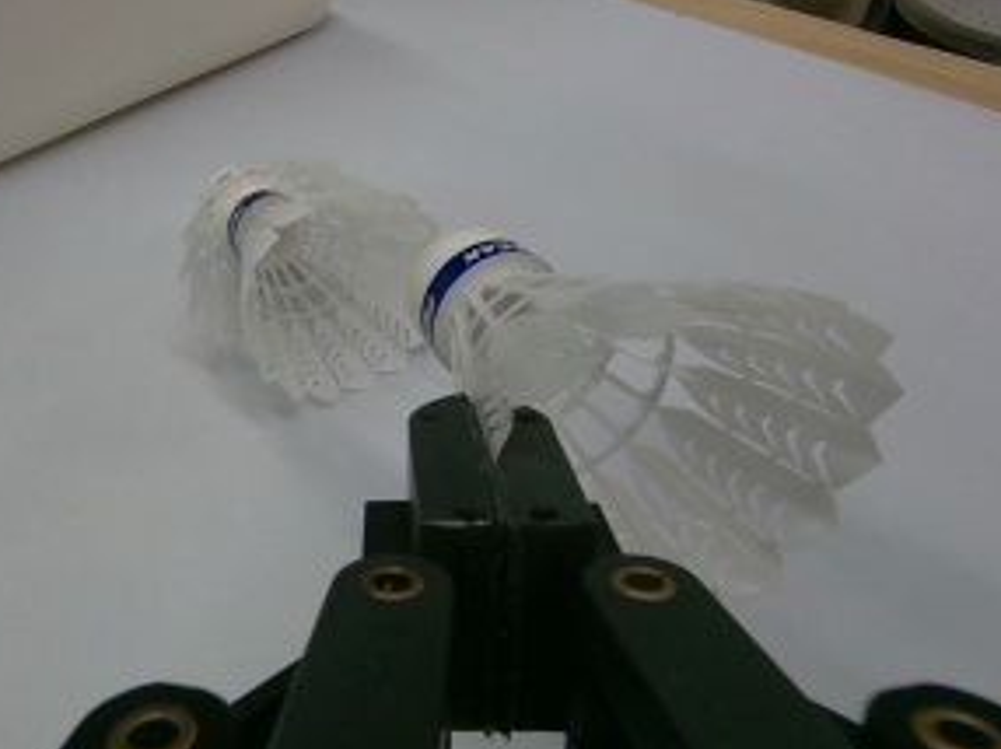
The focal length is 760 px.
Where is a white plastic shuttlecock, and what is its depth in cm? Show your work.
Location: (712, 386)
Endpoints: (462, 385), (878, 463)
Size in pixels = √((878 − 462)² + (463 − 385)²) = 423 px
True size ≈ 6.7 cm
Distance = focal length × true size / size in pixels = 760 × 6.7 / 423 = 12.0 cm
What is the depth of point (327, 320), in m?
0.229
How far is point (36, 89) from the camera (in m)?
0.307
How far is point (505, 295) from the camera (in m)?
0.116
